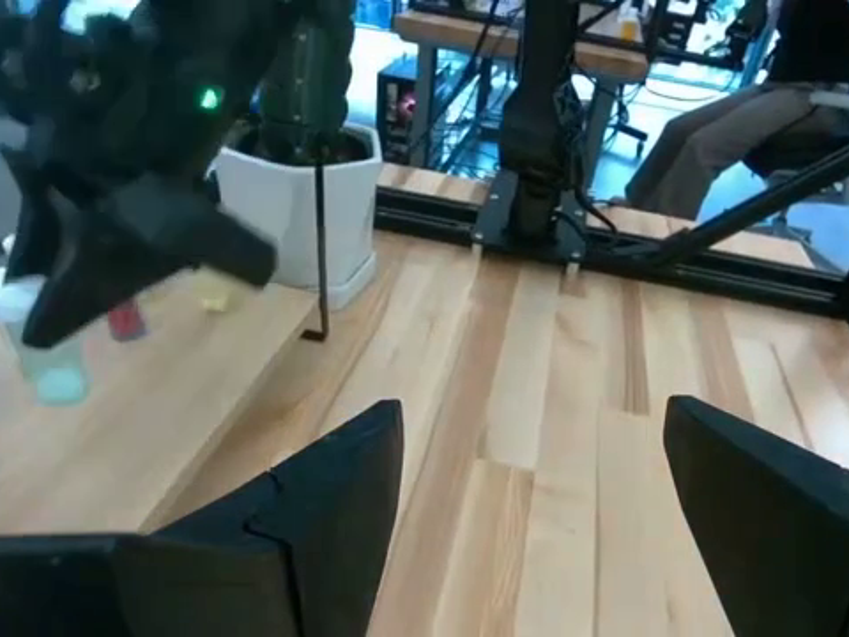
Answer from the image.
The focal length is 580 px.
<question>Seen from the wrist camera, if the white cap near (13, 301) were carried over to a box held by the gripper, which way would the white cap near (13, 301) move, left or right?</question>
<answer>right</answer>
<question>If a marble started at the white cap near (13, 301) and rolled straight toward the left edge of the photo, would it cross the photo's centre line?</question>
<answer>no</answer>
